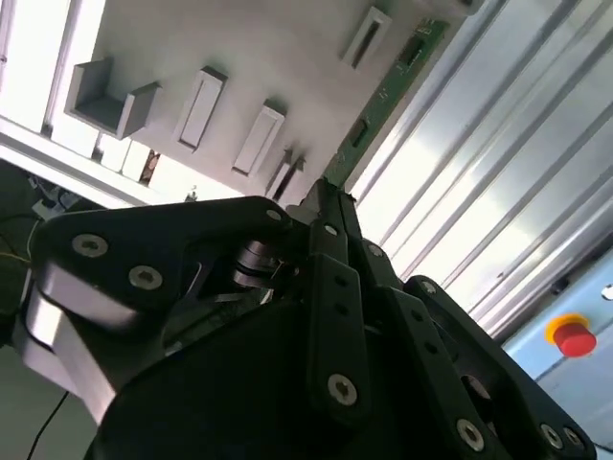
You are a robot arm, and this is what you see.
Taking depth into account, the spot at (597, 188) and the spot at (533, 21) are 146 mm apart.
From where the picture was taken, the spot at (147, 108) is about 267 mm away.
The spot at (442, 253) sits 337 mm from the camera.
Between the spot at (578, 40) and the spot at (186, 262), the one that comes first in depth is the spot at (186, 262).
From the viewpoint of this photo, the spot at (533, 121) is 280 mm away.
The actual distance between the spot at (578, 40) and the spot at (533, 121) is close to 56 mm.
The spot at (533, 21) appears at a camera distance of 248 mm.
